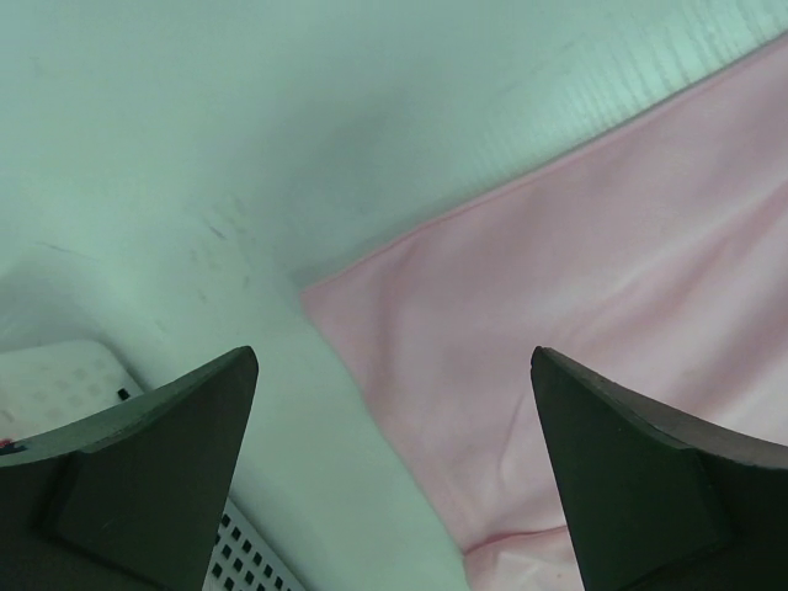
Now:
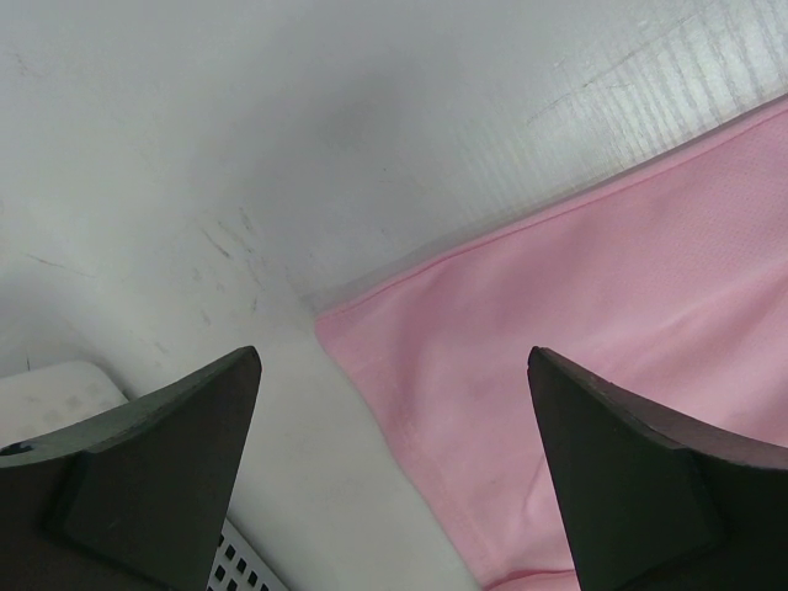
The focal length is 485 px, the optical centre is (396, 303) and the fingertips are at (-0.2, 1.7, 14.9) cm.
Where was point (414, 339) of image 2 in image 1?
[391, 309]
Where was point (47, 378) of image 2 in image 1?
[55, 353]
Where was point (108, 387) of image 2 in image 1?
[112, 363]
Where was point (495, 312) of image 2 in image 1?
[462, 280]
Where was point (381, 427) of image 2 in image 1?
[363, 395]
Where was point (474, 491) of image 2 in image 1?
[452, 456]
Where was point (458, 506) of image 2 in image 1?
[437, 472]
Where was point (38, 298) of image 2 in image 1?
[47, 281]
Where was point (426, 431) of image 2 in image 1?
[405, 398]
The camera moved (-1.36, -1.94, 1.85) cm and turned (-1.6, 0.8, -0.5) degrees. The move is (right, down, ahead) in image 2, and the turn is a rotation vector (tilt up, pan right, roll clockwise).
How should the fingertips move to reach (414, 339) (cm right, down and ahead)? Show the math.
In image 1: (391, 309)
Lens distortion: small
Without the rotation = (391, 309) rotated by (1.6, -0.8, 0.5) degrees = (384, 295)
Shift in y = 295 - 339 = -44 px
Pixels from centre = 295 - 303 = -8 px
Depth = (focal length * move down - pixels from centre * move ahead) / shift = (485 * (-1.94) - (-8) * 1.85) / (-44) = (-940.9 - (-14.8)) / (-44) = -926.1 / (-44) = 21.0 cm
Right of the camera = (x - centre x) * depth / focal length = (414 - 396) * 21.0 / 485 = 0.8 cm
Down from the camera = (y - centre y) * depth / focal length = (339 - 303) * 21.0 / 485 = 1.6 cm
From the fingertips = (right, down, depth) - fingertips = (0.8, 1.6, 21.0) - (-0.2, 1.7, 14.9) = (1.0, -0.1, 6.1) cm
Between the fingers? no
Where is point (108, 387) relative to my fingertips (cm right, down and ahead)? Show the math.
In image 1: (112, 363)
Lens distortion: small
Without the rotation = (112, 363) rotated by (1.6, -0.8, 0.5) degrees = (103, 347)
Shift in y = 347 - 387 = -40 px
Pixels from centre = 347 - 303 = 44 px
Depth = (focal length * move down - pixels from centre * move ahead) / shift = (485 * (-1.94) - 44 * 1.85) / (-40) = (-940.9 - 81.4) / (-40) = -1022.3 / (-40) = 25.6 cm
Right of the camera: about -15.4 cm
Down from the camera: about 4.5 cm
From the fingertips = (right, down, depth) - fingertips = (-15.4, 4.5, 25.6) - (-0.2, 1.7, 14.9) = (-15.2, 2.8, 10.7) cm
Between the fingers? no
